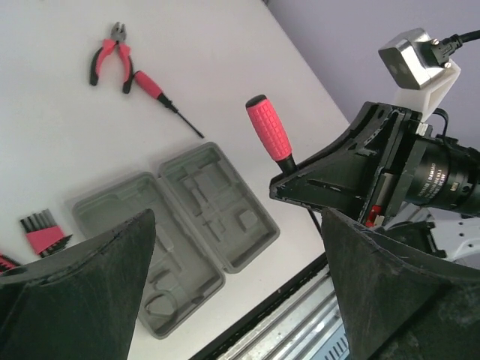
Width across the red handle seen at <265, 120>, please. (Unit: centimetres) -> 2.1cm
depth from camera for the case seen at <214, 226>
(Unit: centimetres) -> 45.3cm
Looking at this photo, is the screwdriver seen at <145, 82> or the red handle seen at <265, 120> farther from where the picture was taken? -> The screwdriver
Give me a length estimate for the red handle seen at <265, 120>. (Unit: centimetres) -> 5.7cm
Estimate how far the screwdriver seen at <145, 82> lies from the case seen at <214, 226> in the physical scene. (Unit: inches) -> 11.1in
